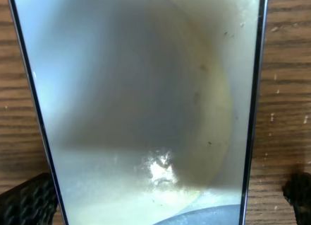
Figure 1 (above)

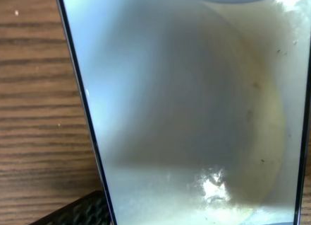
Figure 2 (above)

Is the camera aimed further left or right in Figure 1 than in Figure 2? right
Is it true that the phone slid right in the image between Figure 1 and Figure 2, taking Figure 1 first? yes
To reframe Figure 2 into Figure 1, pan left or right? right
